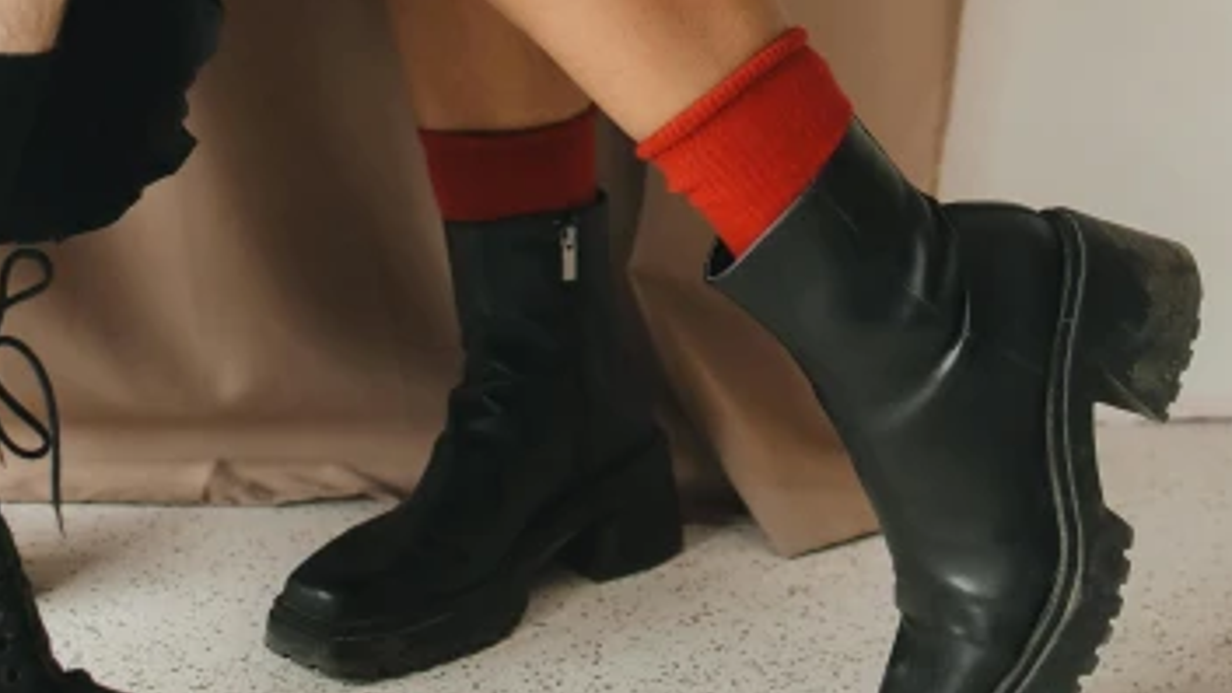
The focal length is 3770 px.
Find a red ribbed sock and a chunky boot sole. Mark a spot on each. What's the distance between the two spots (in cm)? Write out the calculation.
Red ribbed sock: at (754, 141), depth ≈ 162.0 cm
Chunky boot sole: at (1097, 547), depth ≈ 161.2 cm
Offset across the image ≈ 22.7 cm
Depth offset = 162.0 - 161.2 = 0.8 cm
Distance = √(offset across the image² + depth offset²) = √(22.7² + 0.8²) = 22.7 cm
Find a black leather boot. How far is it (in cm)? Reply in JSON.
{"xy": [974, 428], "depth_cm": 161.2}
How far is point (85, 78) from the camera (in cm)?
179.4
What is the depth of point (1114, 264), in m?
1.665
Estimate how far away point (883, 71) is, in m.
2.081
